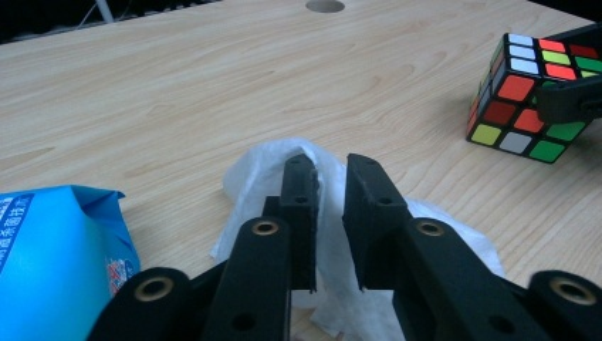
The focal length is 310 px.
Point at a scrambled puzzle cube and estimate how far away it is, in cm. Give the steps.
Pixel: (534, 63)
Endpoints: (521, 155), (547, 40)
Size in the image = sqrt((547 - 521)^2 + (155 - 40)^2) = 118 px
True size ≈ 7.5 cm
Depth = focal length * true size / size in the image = 310 * 7.5 / 118 = 19.7 cm
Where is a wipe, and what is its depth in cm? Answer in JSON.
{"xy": [354, 313], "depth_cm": 10.3}
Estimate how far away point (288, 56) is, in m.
0.299
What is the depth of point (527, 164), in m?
0.203
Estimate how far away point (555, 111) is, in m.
0.167
